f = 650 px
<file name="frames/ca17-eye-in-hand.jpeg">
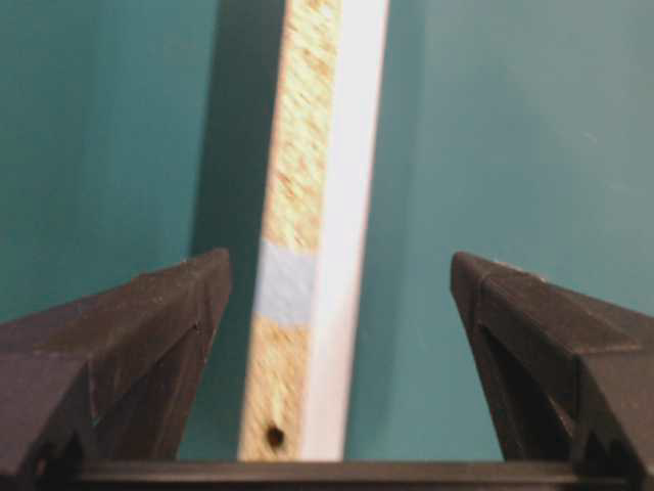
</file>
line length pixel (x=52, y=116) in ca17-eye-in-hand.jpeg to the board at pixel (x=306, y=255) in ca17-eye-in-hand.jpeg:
131mm
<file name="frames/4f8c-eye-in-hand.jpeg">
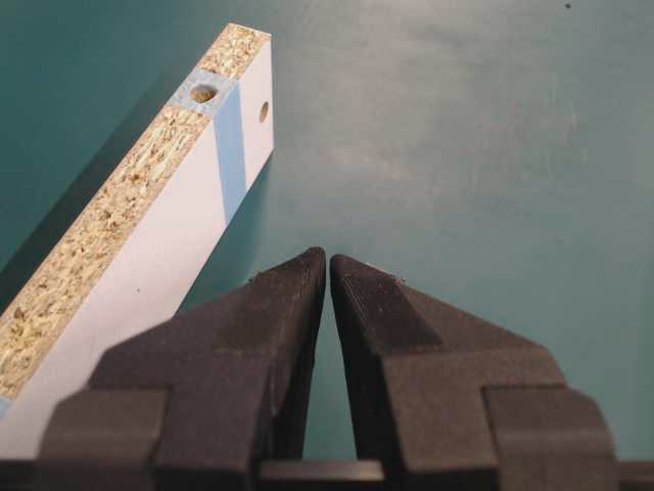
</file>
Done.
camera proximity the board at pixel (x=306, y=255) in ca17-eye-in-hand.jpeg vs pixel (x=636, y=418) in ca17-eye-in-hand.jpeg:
Pixel (x=636, y=418) in ca17-eye-in-hand.jpeg
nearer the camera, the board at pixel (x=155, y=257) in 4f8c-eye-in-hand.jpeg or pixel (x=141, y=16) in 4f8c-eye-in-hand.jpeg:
The board at pixel (x=155, y=257) in 4f8c-eye-in-hand.jpeg
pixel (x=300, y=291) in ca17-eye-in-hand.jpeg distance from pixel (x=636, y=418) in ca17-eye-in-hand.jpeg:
100mm
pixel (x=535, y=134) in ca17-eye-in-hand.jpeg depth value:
198mm
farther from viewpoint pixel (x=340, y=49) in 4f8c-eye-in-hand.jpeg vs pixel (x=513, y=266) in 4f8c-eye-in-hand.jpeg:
Pixel (x=340, y=49) in 4f8c-eye-in-hand.jpeg
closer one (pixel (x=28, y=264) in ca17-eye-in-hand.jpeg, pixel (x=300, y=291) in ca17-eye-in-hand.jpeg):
Pixel (x=300, y=291) in ca17-eye-in-hand.jpeg
